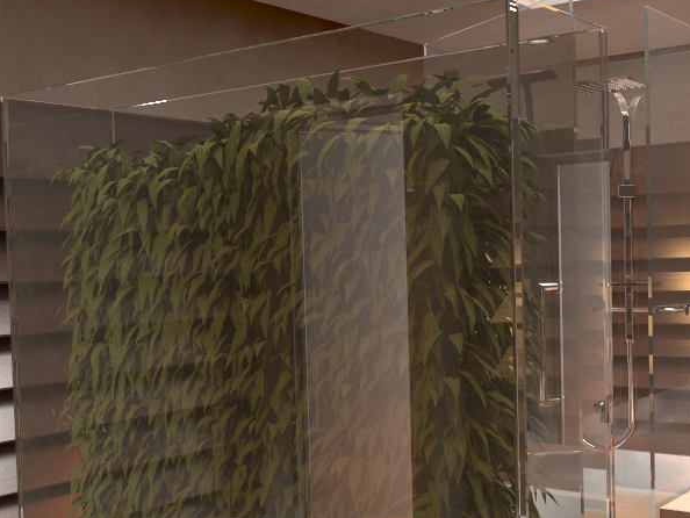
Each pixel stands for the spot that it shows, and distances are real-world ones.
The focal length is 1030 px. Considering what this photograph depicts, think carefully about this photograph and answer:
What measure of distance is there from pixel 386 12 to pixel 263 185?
2889 mm

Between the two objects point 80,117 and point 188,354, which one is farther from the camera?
point 80,117

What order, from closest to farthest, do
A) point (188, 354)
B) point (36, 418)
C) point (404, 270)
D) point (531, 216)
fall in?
point (531, 216) < point (404, 270) < point (188, 354) < point (36, 418)

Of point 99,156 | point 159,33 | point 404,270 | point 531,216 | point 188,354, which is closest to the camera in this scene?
point 531,216

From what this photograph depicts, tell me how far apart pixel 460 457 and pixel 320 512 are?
353 mm

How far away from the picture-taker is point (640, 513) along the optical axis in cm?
443

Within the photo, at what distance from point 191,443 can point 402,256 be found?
0.69 metres

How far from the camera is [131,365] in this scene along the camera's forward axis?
7.60 feet

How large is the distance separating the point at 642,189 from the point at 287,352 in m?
2.80

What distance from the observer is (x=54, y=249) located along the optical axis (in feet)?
8.14

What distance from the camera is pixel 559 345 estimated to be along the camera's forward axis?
1.80 m

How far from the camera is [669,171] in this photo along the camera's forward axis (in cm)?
361

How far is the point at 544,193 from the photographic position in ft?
5.78

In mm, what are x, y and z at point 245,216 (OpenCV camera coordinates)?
(-200, -85, 2087)

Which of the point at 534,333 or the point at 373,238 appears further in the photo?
the point at 373,238

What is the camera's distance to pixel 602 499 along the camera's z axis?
1928mm

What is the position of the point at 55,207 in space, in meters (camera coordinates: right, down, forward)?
(-0.69, -0.12, 2.47)

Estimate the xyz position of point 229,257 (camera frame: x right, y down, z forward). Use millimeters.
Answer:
(-236, -3, 2118)

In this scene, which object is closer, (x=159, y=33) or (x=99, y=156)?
(x=99, y=156)

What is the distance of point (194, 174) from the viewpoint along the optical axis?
85.6 inches

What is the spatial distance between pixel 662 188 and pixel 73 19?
7.56ft

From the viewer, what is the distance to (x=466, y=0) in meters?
4.57

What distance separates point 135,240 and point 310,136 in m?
0.55
